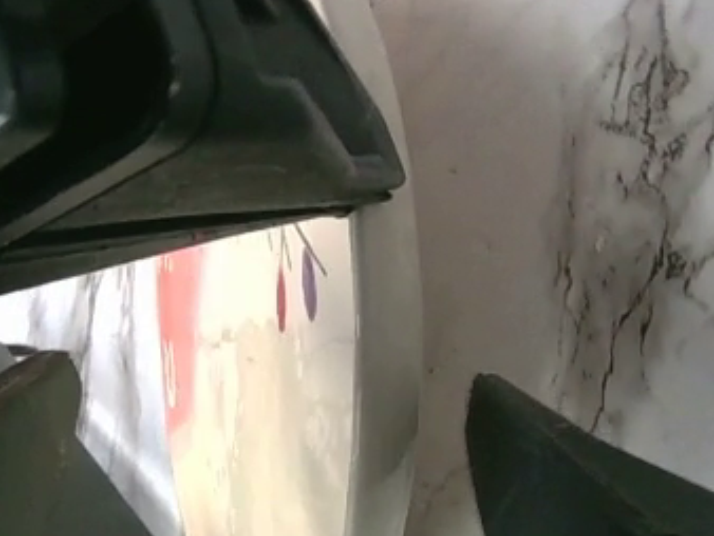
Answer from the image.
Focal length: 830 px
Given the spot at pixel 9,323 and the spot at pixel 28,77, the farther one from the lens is the spot at pixel 9,323.
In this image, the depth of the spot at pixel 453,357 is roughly 21 cm.
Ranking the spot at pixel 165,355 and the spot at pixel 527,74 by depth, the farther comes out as the spot at pixel 165,355.
